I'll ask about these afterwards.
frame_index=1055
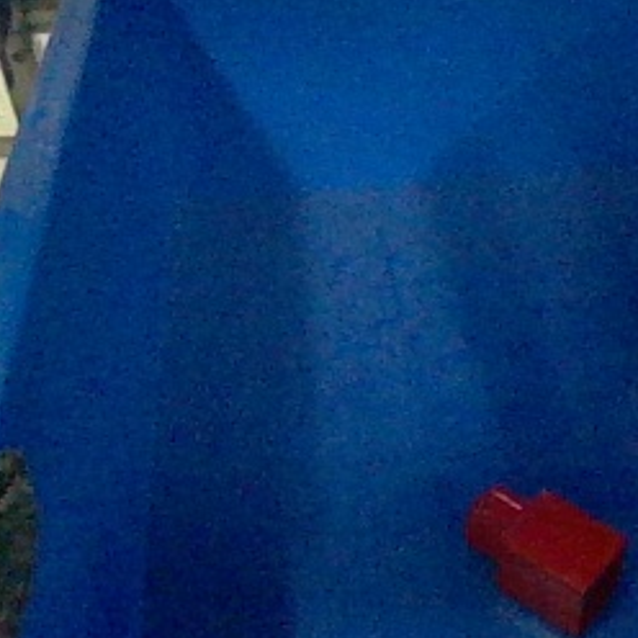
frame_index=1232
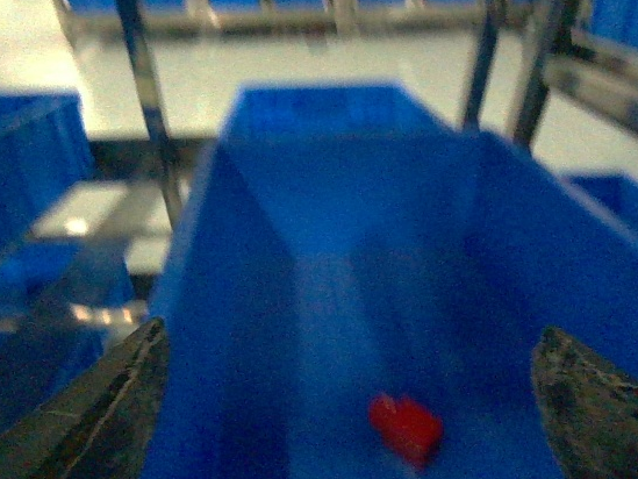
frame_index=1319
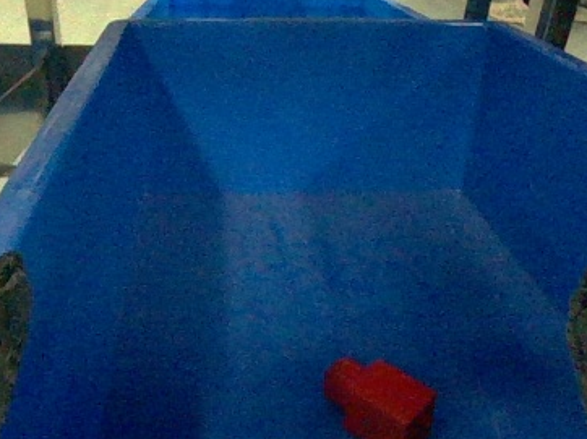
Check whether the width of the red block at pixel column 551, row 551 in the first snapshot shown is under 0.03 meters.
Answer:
Nope.
